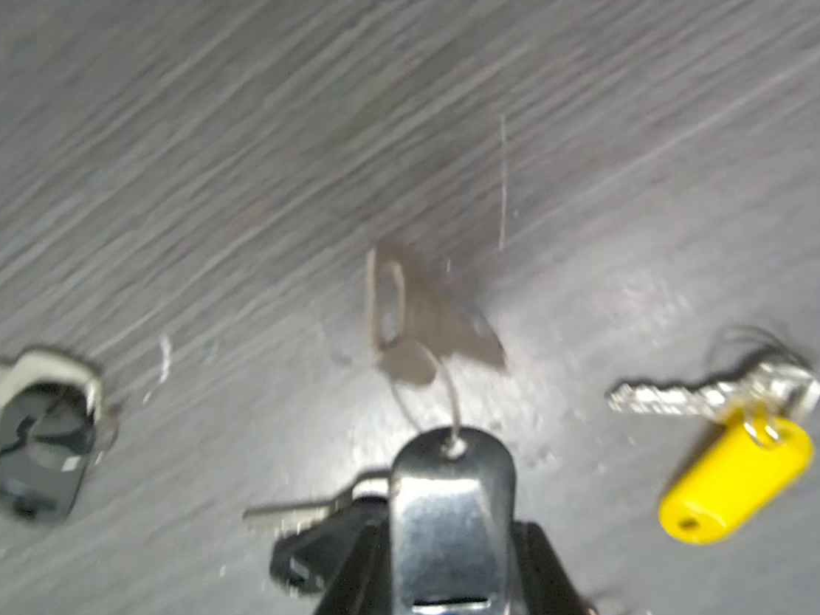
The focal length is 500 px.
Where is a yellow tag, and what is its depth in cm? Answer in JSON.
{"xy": [739, 476], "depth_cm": 13.6}
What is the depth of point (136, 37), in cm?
10.0
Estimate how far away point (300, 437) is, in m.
0.138
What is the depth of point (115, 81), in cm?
10.3
